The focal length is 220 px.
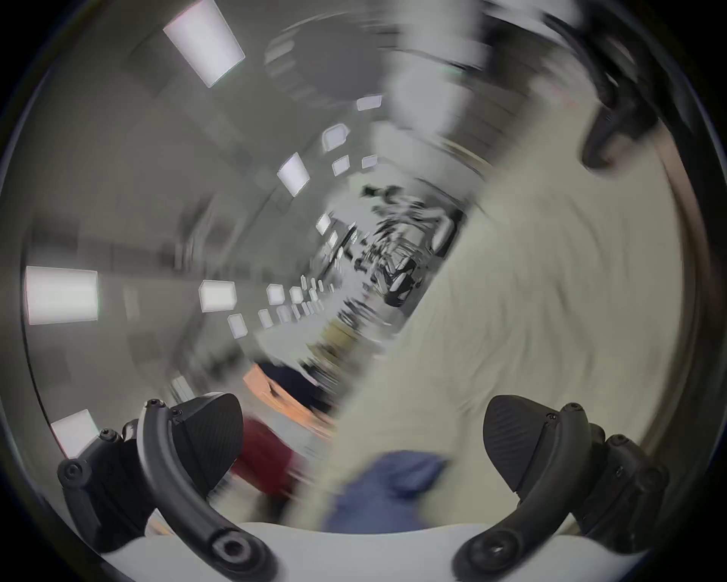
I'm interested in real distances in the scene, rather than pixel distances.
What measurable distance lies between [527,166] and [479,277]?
1.786 feet

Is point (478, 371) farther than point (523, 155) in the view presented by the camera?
No

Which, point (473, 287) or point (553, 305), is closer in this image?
point (553, 305)

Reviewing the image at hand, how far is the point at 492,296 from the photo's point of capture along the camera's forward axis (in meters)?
0.556

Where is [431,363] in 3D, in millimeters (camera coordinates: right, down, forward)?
(227, 244, 679)

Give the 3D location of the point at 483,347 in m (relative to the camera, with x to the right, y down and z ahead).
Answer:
(0.291, 0.136, 0.461)

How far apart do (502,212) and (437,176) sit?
9.295 feet

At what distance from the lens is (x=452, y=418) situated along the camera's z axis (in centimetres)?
38.7

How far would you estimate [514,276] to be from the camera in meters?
0.491

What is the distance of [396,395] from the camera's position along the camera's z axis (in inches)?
29.84

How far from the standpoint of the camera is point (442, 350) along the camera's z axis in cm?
66.9

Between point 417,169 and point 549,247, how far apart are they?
3445 millimetres

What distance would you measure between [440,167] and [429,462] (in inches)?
139.93

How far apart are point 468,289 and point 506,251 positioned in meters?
0.212

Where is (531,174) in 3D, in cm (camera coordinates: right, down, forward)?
(64.3, -44.9, 57.8)

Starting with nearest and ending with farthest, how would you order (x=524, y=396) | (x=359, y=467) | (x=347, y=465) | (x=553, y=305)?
(x=524, y=396) < (x=553, y=305) < (x=359, y=467) < (x=347, y=465)

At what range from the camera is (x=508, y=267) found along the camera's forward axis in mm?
544

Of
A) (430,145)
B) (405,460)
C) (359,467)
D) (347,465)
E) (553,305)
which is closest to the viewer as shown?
(553,305)

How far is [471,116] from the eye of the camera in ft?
2.936

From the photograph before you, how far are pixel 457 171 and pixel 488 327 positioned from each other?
310.5 centimetres

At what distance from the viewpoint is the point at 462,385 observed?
17.53 inches

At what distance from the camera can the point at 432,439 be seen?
38.9 centimetres

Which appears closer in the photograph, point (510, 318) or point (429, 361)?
point (510, 318)
